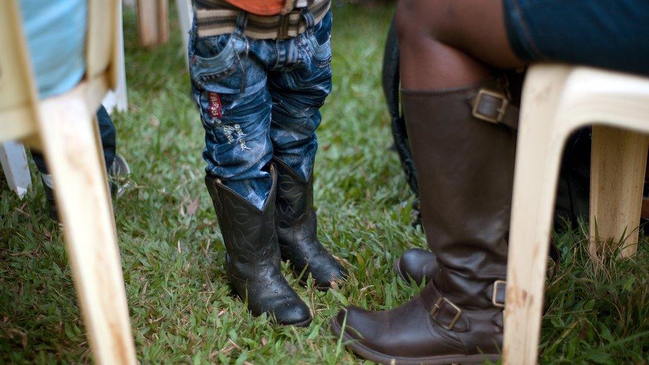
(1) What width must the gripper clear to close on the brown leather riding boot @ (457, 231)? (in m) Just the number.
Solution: 0.11
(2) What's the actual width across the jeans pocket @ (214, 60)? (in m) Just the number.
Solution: 0.09
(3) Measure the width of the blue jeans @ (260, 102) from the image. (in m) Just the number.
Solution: 0.20
